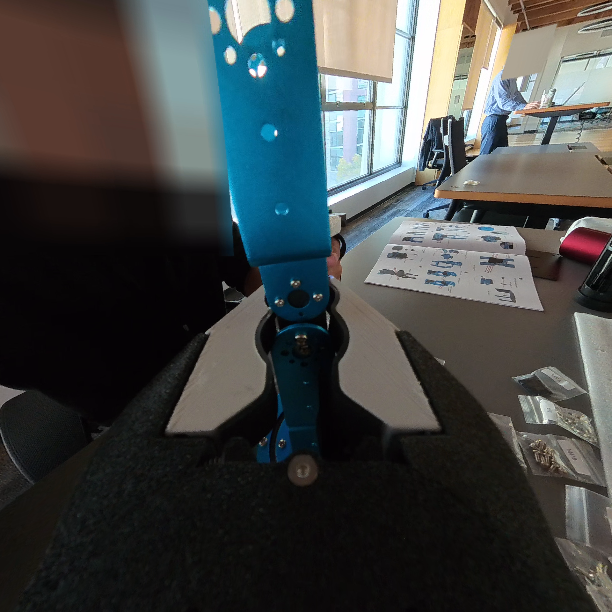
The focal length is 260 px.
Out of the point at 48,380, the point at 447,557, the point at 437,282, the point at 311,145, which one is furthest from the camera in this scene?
the point at 437,282

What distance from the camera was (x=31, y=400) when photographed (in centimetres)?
43.3

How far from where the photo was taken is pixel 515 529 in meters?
0.05

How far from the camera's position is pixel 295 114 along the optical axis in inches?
2.37

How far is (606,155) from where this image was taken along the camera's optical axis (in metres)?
1.42

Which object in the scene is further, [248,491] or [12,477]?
[12,477]

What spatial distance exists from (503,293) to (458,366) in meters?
0.22

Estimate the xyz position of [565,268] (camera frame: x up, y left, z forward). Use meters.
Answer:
(0.072, -0.501, 0.496)

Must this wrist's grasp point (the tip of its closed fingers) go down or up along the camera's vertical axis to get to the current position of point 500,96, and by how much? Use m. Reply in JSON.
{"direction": "up", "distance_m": 2.534}

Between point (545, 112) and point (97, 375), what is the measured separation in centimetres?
420.4

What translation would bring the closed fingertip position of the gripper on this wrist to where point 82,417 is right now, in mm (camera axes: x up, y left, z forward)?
(-186, 342, 242)

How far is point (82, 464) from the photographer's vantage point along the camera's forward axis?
0.27 metres

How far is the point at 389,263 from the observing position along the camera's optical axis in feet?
1.90

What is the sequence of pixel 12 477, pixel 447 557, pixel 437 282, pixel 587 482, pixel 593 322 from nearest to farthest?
pixel 447 557
pixel 587 482
pixel 593 322
pixel 437 282
pixel 12 477

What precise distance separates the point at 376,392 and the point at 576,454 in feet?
0.98

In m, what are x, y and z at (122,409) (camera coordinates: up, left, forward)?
(-0.164, 0.292, 0.408)

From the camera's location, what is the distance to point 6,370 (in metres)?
0.28

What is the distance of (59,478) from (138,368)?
15.9 centimetres

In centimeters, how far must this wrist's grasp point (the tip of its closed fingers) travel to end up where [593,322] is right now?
46.5

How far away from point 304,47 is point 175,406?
0.294 ft

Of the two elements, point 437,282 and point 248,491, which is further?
point 437,282

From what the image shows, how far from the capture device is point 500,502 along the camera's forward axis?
50 millimetres

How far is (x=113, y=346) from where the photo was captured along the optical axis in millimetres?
353

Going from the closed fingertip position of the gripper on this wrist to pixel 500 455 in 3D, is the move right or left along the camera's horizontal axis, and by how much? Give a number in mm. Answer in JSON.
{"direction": "right", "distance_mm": 44}

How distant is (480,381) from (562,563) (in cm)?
31.6

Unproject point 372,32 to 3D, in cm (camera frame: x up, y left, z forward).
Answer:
(272.1, -65.8, 255.3)
